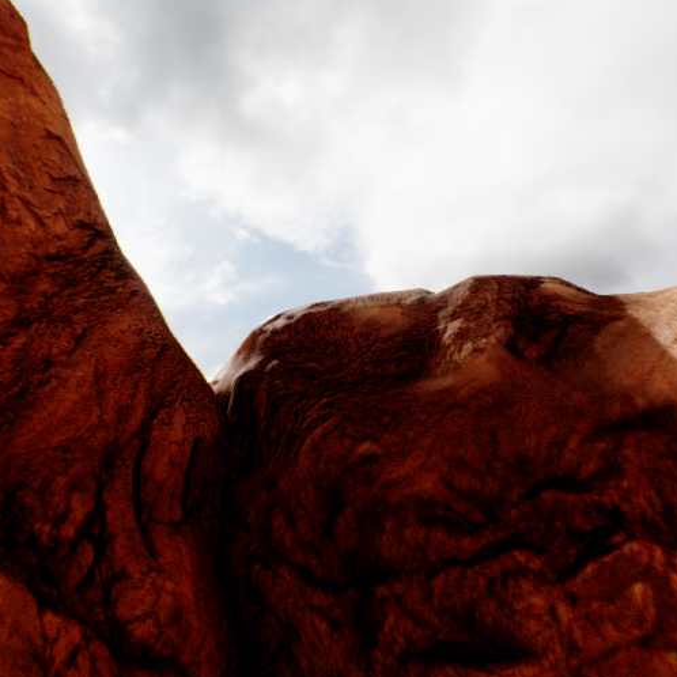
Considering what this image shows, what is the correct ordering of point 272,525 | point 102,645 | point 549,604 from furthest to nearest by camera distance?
point 272,525, point 549,604, point 102,645

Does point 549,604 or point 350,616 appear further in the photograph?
point 350,616

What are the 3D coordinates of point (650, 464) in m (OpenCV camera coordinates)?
(5.17, 2.07, 7.34)

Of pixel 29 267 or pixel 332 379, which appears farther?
pixel 332 379

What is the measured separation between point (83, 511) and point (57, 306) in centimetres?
372

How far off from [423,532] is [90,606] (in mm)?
5311

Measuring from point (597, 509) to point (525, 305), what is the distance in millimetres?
5169

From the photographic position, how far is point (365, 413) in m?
10.3

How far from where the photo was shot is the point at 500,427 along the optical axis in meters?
8.55

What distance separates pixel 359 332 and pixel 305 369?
1.93m

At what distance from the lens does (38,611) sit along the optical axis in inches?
201

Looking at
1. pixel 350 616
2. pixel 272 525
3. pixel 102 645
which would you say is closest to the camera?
pixel 102 645

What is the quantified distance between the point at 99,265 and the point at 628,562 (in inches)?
428

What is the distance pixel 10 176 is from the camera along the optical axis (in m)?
7.71

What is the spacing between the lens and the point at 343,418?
10431 mm

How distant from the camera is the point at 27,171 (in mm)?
8165

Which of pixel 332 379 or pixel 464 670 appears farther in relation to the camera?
pixel 332 379

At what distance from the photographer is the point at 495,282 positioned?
38.3 feet

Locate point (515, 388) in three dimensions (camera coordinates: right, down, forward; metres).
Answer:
(3.65, 1.00, 9.02)

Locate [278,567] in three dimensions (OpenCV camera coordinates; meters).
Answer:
(-1.28, 4.83, 9.50)

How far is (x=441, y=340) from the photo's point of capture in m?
11.1

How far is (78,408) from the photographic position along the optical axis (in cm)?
730

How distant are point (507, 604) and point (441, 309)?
22.6ft
